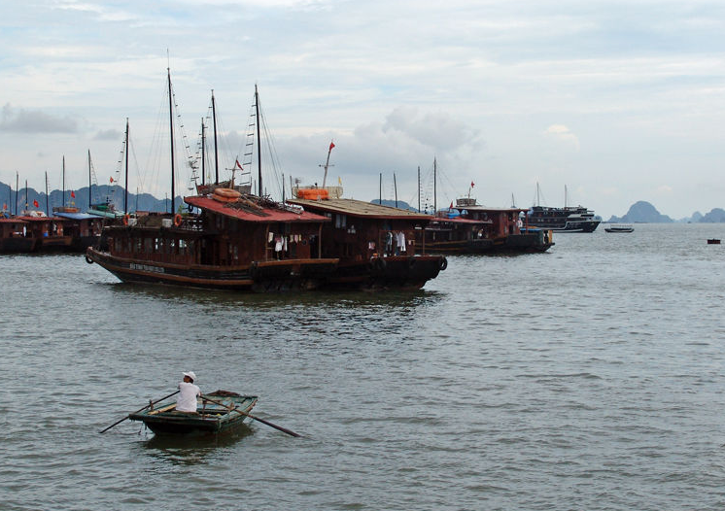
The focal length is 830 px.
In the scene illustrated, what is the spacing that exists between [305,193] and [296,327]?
1981 cm

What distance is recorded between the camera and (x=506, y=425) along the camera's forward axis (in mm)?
18967

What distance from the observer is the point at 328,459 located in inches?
648

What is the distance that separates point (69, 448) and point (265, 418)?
436cm

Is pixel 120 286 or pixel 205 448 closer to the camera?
pixel 205 448

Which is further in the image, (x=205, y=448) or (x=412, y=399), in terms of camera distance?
(x=412, y=399)

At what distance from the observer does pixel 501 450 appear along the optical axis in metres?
17.2

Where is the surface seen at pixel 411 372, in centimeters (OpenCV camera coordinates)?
(145, 347, 2470)

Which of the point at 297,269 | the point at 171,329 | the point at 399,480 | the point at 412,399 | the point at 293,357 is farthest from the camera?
the point at 297,269

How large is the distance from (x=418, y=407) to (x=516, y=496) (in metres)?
5.85

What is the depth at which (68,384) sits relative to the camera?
2263cm

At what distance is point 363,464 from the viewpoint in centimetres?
1621

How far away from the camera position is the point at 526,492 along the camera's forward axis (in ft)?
49.2

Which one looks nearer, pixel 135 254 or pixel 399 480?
pixel 399 480

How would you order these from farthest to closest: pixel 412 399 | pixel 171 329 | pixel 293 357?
pixel 171 329 > pixel 293 357 > pixel 412 399

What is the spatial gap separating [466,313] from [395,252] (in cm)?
849

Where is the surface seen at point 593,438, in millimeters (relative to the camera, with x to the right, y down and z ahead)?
(4946, 3926, 17949)

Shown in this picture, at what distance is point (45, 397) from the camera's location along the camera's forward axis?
21.1 meters

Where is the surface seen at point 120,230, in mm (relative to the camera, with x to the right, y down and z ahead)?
(-15271, -1564, 52107)

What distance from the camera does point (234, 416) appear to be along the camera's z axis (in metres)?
17.6

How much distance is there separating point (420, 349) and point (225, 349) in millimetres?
6657

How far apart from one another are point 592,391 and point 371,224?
79.7ft

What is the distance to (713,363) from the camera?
1049 inches
